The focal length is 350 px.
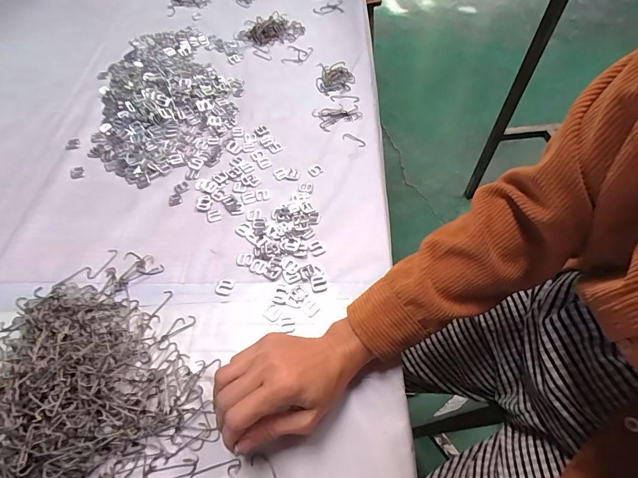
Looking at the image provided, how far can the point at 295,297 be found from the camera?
0.395 meters

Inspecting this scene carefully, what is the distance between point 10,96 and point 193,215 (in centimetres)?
43.0

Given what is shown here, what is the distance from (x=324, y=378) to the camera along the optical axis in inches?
11.73

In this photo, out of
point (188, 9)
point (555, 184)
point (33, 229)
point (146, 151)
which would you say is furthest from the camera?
point (188, 9)

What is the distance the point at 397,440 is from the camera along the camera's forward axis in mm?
309

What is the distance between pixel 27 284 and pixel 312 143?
0.381m

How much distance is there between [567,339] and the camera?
329 mm

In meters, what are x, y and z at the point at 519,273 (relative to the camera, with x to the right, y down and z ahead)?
(0.184, 0.032, 0.308)

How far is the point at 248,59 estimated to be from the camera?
657mm

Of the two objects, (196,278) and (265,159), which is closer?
(196,278)

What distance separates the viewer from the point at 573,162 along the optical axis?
24.4 centimetres

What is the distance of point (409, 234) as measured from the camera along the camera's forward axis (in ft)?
4.486

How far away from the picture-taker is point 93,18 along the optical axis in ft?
2.597

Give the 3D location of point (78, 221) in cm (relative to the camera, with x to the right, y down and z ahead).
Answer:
(-29.6, -2.2, 47.3)

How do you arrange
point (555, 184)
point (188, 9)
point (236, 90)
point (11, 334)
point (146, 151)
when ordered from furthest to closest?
point (188, 9)
point (236, 90)
point (146, 151)
point (11, 334)
point (555, 184)

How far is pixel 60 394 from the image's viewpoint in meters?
0.344

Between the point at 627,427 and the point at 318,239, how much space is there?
0.344 m

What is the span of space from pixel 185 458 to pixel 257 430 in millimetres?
90

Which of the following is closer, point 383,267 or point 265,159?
point 383,267

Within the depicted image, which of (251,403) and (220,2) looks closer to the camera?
(251,403)

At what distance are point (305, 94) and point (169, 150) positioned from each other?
0.756 ft

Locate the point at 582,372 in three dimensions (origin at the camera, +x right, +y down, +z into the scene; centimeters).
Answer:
(25.4, 12.8, 31.7)

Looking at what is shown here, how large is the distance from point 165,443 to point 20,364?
0.532 feet
